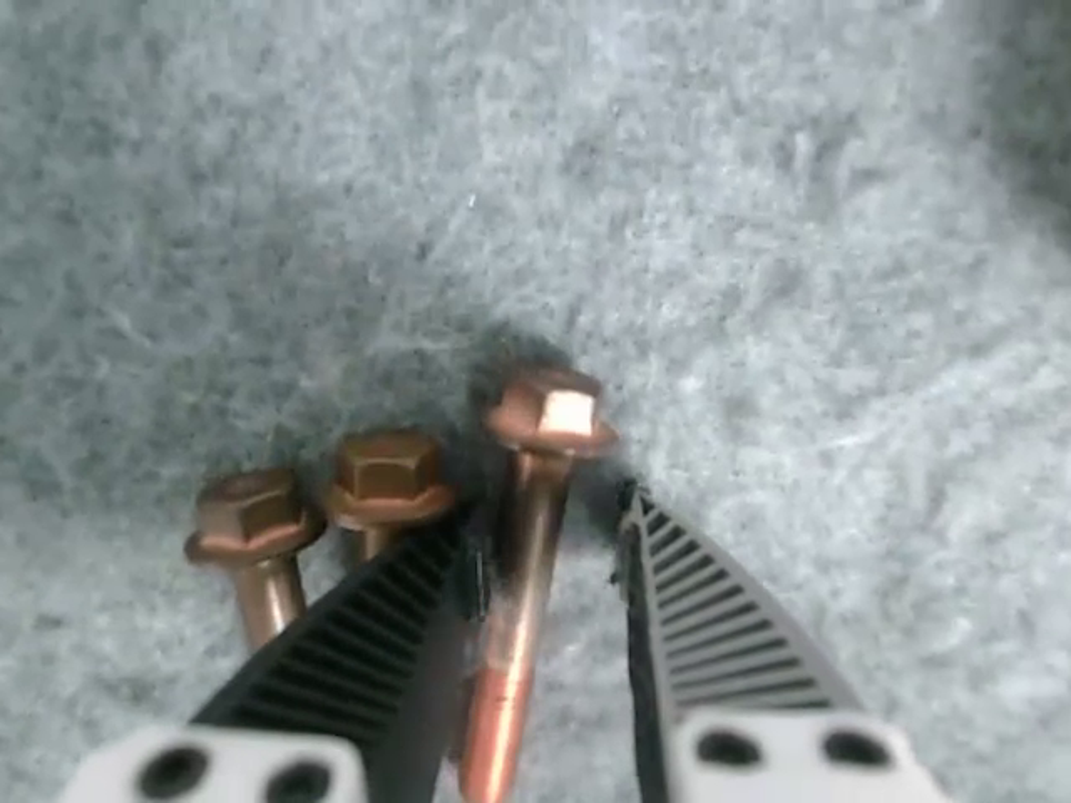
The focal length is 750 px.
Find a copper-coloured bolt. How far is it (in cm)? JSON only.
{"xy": [389, 489], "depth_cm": 10.7}
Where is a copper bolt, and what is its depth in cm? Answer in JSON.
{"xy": [255, 522], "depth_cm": 10.8}
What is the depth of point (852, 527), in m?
0.119
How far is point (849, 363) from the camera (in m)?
0.114
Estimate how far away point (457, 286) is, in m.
0.113
